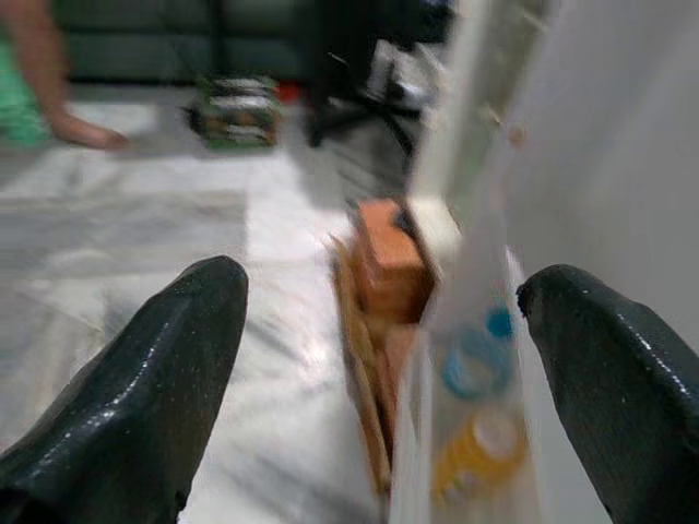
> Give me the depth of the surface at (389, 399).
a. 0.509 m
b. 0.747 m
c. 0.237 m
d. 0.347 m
b
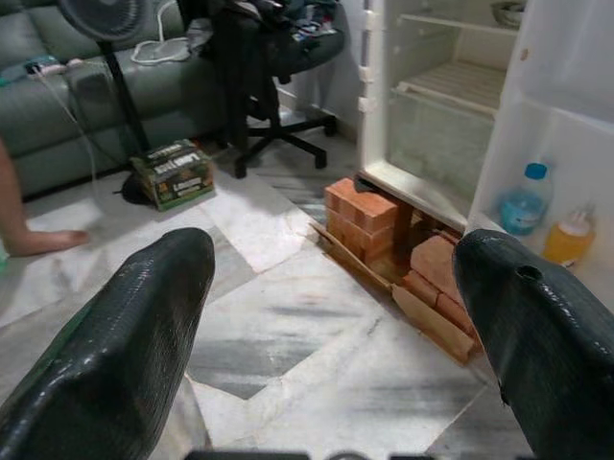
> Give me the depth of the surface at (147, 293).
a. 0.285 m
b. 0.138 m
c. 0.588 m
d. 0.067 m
d
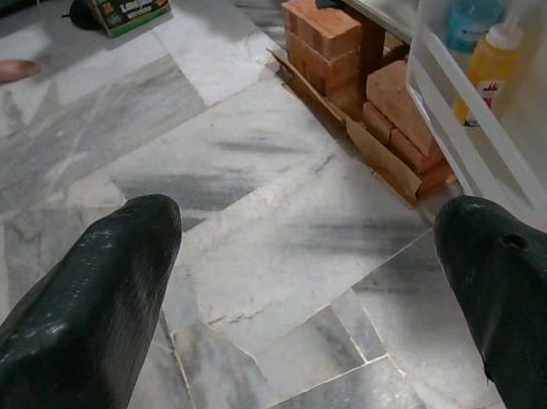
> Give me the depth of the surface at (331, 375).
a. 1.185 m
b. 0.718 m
b
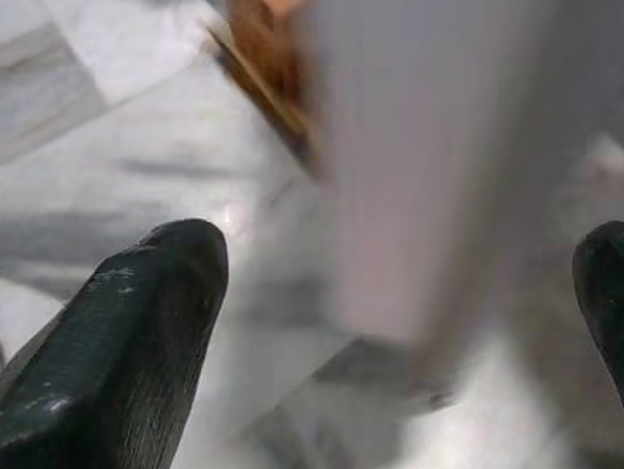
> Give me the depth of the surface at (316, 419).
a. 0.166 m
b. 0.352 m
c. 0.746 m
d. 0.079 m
c
